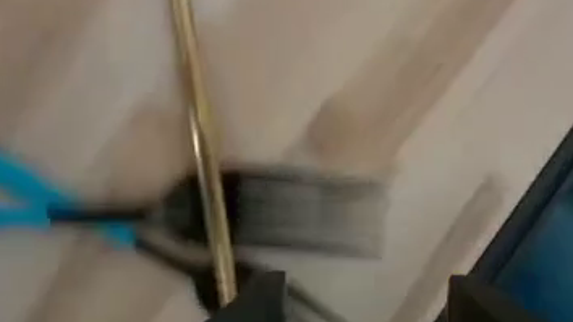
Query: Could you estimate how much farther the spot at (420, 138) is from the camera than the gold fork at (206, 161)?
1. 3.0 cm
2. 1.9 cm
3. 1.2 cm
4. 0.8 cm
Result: 1
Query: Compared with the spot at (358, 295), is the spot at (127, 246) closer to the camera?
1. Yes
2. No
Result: 1
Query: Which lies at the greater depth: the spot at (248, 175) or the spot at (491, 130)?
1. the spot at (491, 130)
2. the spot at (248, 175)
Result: 1
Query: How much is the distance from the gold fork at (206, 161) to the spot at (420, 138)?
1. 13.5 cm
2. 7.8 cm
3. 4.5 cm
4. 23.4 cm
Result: 2
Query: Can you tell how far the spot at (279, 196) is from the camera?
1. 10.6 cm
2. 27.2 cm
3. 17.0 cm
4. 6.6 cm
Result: 3
